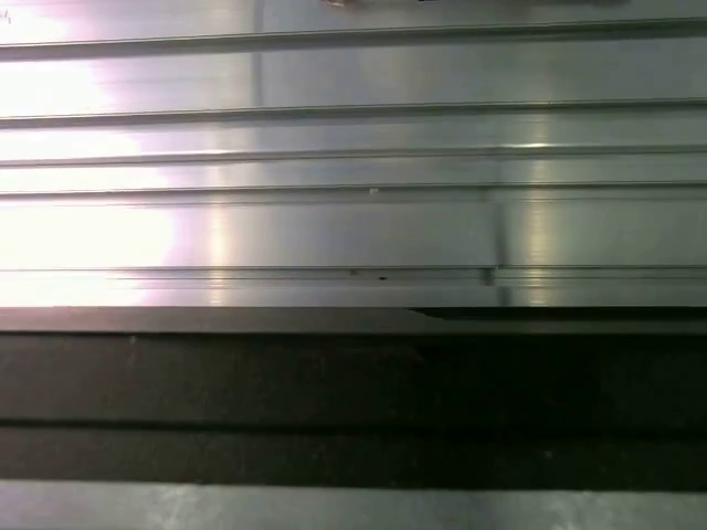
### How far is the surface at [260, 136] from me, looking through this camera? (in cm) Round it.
22 cm

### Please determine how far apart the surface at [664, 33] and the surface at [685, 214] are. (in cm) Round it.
9 cm

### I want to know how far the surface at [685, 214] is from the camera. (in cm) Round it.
22 cm

